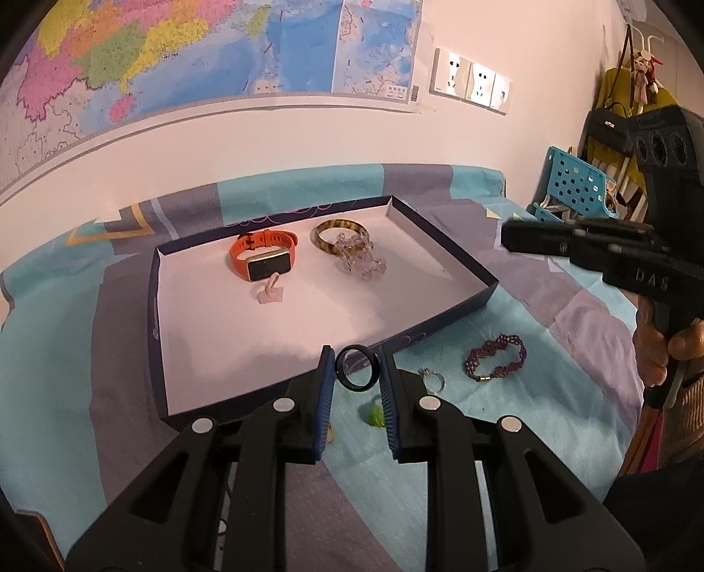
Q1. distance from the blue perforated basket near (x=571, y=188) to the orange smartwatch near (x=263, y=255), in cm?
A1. 91

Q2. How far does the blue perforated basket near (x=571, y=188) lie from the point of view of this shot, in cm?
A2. 62

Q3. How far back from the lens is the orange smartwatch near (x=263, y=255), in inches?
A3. 9

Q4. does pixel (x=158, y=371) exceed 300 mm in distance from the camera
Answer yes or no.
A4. no

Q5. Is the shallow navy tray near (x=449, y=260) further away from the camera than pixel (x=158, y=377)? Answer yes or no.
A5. yes

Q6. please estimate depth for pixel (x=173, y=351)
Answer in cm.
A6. 17

